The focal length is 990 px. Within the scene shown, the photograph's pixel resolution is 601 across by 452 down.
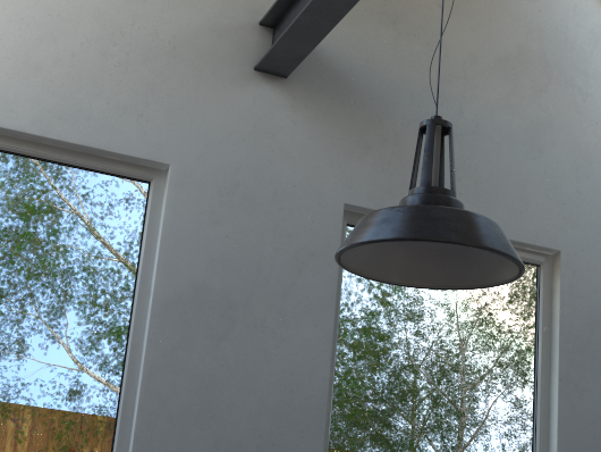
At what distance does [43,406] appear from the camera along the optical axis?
3.33 meters

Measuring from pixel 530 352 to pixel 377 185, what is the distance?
0.93 metres

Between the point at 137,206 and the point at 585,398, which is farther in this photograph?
the point at 585,398

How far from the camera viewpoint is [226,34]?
3.82 meters

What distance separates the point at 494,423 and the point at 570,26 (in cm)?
180

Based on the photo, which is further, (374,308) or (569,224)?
(569,224)

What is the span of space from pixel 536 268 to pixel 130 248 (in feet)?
5.61

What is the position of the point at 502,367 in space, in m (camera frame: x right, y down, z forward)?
(0.80, 0.57, 4.00)

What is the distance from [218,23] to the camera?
3.82 metres

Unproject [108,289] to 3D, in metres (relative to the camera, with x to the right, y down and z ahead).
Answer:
(-0.69, 0.22, 3.51)

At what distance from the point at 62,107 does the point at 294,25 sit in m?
0.87

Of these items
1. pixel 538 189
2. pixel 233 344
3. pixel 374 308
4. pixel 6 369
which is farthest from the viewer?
pixel 538 189

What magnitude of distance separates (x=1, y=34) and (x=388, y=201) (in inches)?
61.8

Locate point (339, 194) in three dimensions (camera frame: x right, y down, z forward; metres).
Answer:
(0.15, -0.12, 3.84)

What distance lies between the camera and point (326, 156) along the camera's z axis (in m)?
3.85

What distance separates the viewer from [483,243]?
2.10 meters

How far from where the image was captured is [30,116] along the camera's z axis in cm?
346

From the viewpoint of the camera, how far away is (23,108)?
3.46 meters

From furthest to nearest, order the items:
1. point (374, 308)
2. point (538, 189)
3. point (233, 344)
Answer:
point (538, 189) → point (374, 308) → point (233, 344)

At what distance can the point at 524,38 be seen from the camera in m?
4.35

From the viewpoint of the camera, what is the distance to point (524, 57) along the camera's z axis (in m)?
4.33

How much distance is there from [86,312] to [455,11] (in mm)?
2027

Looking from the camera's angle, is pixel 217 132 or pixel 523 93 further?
pixel 523 93
